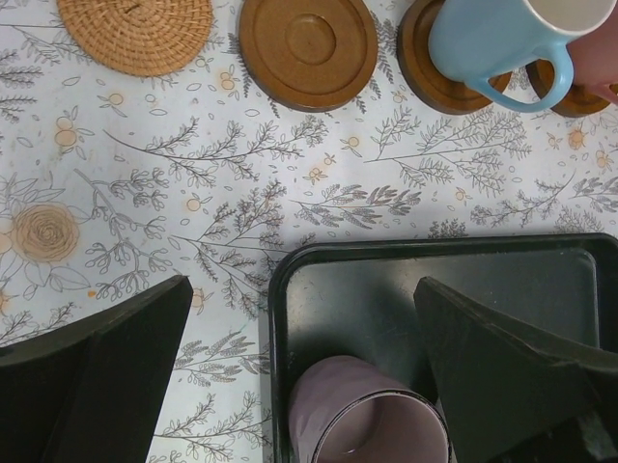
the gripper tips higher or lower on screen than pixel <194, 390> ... Higher
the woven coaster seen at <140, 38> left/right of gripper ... Left
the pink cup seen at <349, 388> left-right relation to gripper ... Right
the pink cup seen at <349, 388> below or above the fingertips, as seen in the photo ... Below
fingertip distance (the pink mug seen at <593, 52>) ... 336 mm
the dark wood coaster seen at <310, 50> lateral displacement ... 4 mm right
